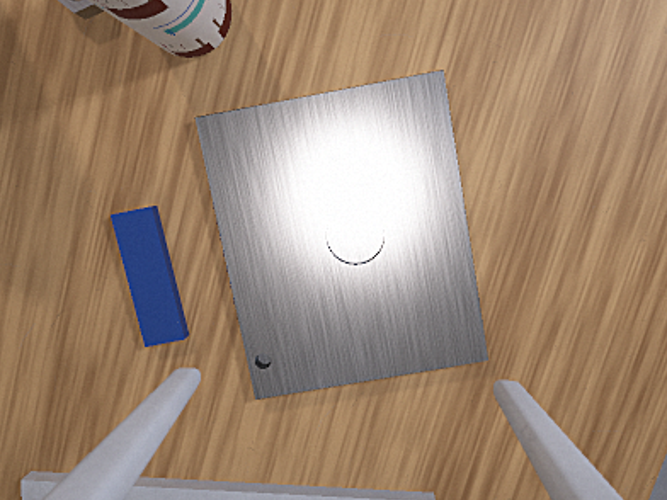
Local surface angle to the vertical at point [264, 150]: 90 degrees
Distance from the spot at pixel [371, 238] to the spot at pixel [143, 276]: 15 centimetres
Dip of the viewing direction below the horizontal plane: 81 degrees
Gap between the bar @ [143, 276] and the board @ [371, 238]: 4 centimetres
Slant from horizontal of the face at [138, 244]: 0 degrees
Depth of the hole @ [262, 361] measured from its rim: 1 centimetre
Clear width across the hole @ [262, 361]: 1 centimetre
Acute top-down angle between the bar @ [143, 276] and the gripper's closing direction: 76 degrees
